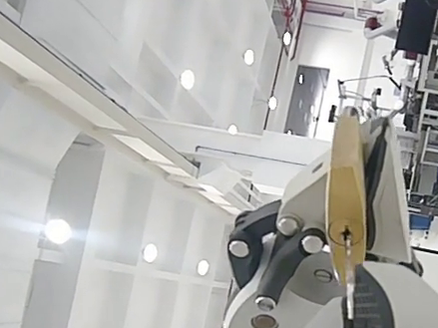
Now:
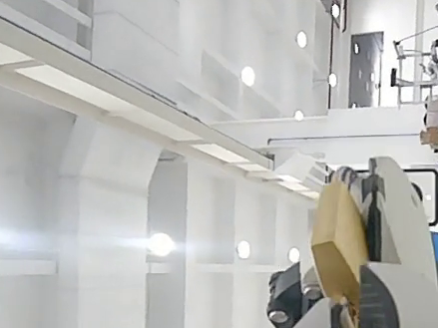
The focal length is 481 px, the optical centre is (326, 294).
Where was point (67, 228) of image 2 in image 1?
out of view
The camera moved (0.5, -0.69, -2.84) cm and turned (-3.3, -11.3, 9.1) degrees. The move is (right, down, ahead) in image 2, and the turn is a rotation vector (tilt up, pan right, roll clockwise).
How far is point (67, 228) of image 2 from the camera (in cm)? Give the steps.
Match in image 1: out of view, so can't triangulate
Estimated depth ≈ 400.6 cm
